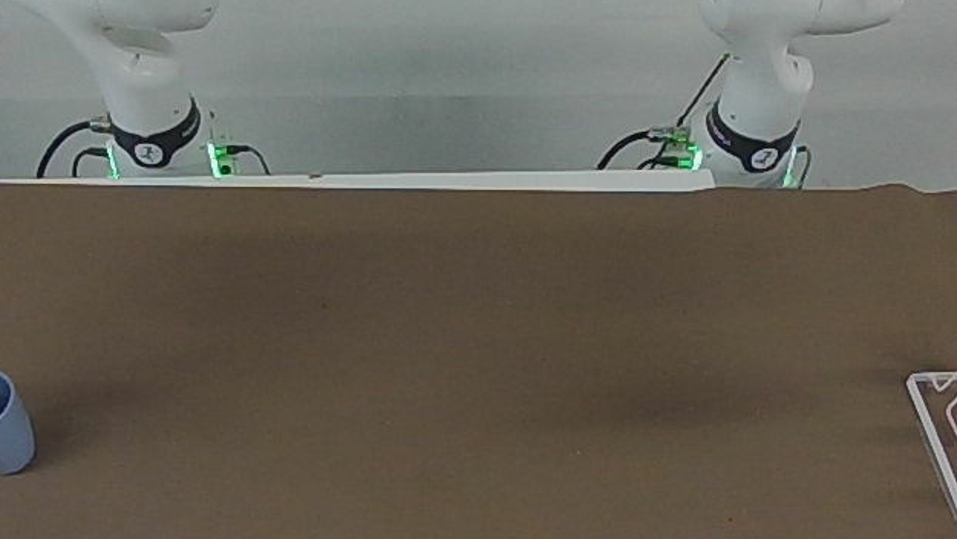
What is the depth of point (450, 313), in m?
1.123
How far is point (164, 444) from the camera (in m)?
1.012
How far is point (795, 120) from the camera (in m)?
1.263
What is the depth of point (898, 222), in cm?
121.2
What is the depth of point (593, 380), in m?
1.071
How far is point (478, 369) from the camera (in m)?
1.076
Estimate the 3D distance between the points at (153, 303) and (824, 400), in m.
0.782
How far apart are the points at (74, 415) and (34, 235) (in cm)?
28.9
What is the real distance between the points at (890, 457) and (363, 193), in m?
0.707
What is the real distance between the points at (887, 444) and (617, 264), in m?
0.371
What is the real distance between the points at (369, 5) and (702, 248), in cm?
85.9
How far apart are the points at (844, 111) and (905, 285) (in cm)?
94.5
